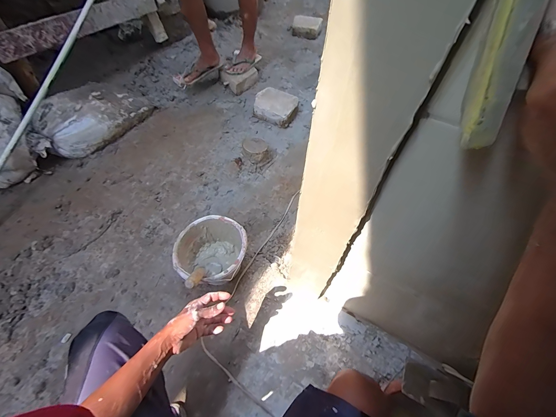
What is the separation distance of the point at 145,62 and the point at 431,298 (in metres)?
1.88

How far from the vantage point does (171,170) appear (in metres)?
1.25

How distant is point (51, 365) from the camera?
0.81 metres

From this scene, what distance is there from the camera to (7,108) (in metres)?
1.09

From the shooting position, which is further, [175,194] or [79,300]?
[175,194]

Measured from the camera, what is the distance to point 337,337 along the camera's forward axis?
2.608ft

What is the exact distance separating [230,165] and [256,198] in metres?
0.23

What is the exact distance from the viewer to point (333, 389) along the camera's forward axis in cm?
42.2

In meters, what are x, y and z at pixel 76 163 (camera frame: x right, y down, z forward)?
(-0.946, -0.213, 1.239)

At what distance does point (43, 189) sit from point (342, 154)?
1.36 meters

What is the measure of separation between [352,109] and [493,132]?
5.97 inches

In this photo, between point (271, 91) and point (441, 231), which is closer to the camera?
point (441, 231)

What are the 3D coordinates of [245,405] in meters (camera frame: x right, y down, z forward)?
(-0.087, 0.521, 0.698)

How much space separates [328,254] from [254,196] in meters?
0.64

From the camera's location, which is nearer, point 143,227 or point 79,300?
point 79,300

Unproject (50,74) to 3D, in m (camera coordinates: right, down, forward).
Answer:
(-0.965, -0.566, 1.115)

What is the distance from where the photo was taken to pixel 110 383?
0.44 meters

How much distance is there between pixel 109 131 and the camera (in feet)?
4.19

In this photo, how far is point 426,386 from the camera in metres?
0.59

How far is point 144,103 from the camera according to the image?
4.541 feet

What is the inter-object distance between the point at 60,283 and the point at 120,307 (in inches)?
9.87

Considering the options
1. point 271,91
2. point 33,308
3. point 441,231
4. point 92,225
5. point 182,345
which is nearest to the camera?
point 441,231

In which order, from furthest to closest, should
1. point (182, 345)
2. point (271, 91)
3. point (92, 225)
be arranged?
point (271, 91) → point (92, 225) → point (182, 345)
